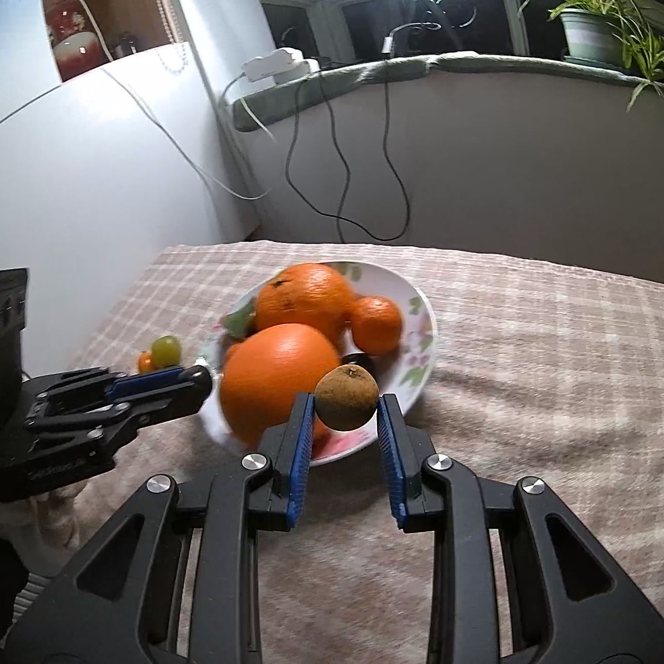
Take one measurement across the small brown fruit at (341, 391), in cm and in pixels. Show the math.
Actual size: about 2.4 cm
Opposite edges: (329, 372), (364, 425)
Apparent size = sqrt((364 - 329)^2 + (425 - 372)^2) = 64 px
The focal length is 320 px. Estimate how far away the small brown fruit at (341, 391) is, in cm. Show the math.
Distance from the camera = focal length * actual size / apparent size = 320 * 2.4 / 64 = 12.0 cm
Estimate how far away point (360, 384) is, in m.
0.116
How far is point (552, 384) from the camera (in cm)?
17.5
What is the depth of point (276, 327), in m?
0.173
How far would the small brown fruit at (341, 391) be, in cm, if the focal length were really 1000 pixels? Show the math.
Distance from the camera = focal length * actual size / apparent size = 1000 * 2.4 / 64 = 37.5 cm
